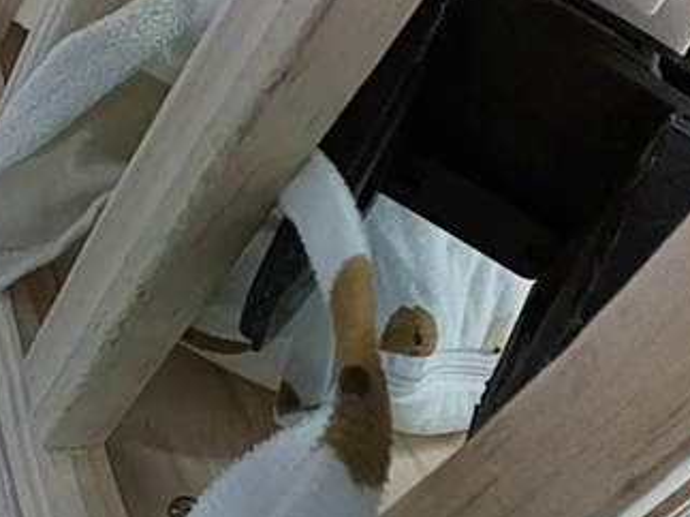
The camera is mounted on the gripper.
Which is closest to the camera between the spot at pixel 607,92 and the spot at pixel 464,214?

the spot at pixel 607,92

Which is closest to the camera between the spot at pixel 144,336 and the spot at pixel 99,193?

the spot at pixel 144,336

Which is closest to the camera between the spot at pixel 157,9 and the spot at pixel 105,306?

the spot at pixel 105,306

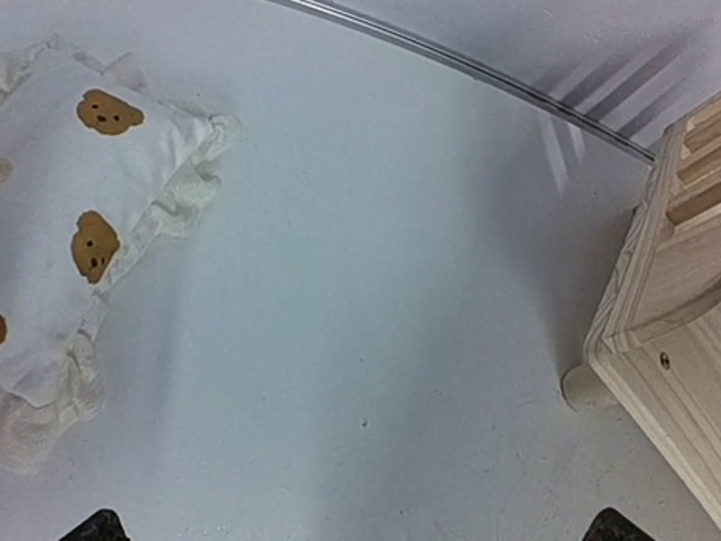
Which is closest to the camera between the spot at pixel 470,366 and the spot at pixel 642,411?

the spot at pixel 642,411

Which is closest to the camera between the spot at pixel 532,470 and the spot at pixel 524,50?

the spot at pixel 532,470

